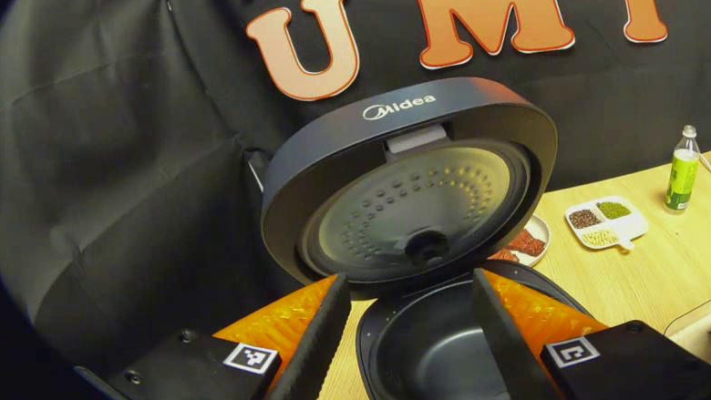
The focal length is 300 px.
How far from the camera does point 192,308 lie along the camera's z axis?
63.1 cm

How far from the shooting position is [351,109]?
14.8cm

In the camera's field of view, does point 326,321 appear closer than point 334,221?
Yes

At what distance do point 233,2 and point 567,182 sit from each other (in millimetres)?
1113

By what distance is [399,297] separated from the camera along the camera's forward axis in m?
0.33

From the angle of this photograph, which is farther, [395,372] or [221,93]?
[221,93]

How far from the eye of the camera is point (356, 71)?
64.5cm

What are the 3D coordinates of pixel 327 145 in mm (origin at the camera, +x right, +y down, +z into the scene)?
(-14, -30, 140)

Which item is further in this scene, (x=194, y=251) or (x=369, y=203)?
(x=194, y=251)

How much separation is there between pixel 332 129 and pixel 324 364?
0.12 meters

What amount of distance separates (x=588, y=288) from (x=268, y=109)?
3.116ft

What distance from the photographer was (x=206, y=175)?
2.523 feet

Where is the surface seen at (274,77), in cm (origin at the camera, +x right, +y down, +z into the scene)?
(-24.4, -38.4, 74.8)

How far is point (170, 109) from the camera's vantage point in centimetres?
67.5

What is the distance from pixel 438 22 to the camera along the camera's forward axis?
497 mm

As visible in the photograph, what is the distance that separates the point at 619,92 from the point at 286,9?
0.86 meters

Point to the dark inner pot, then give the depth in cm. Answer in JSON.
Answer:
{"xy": [437, 361], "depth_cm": 31.6}

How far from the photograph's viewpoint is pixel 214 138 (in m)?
0.83
